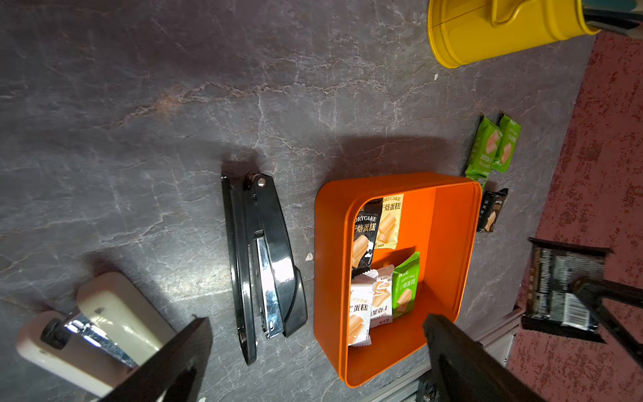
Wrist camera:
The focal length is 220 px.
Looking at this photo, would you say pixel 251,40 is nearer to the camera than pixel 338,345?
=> yes
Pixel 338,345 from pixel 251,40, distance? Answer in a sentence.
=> As the crow flies, pixel 338,345 to pixel 251,40 is 0.250 m.
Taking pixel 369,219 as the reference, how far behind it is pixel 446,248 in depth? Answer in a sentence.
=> Along the optical axis, pixel 446,248 is offset behind pixel 369,219 by 0.086 m.
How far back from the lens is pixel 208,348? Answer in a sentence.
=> The camera sees pixel 208,348 at a depth of 0.095 m.
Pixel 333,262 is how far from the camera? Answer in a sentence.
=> The range from the camera to pixel 333,262 is 0.198 m.
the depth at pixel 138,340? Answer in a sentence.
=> The range from the camera to pixel 138,340 is 0.147 m.
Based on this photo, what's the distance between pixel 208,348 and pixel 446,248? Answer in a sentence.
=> Taking depth into account, pixel 208,348 and pixel 446,248 are 0.299 m apart.
